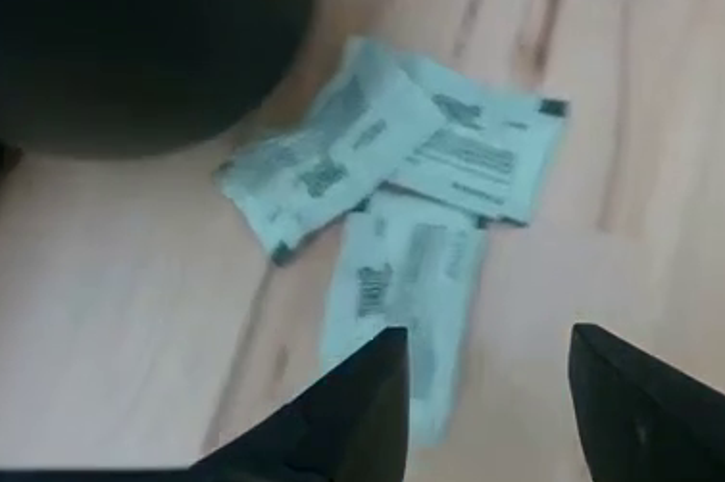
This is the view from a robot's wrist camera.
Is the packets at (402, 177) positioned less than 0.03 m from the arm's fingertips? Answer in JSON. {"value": false}
